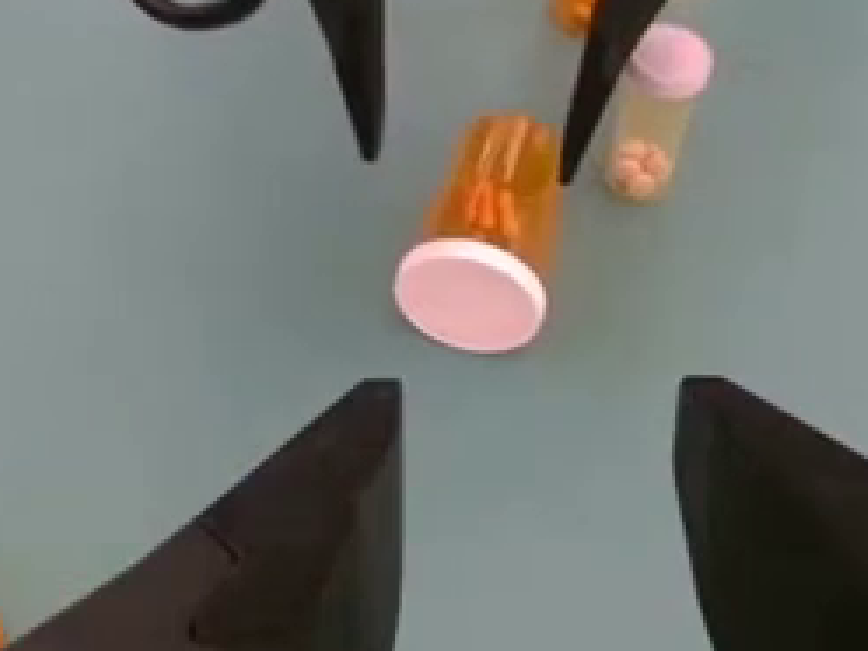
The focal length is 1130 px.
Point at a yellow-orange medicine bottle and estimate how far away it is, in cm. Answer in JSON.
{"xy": [481, 260], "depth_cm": 32.3}
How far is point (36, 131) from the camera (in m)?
0.400
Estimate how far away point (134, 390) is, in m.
0.342
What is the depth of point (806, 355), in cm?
35.7
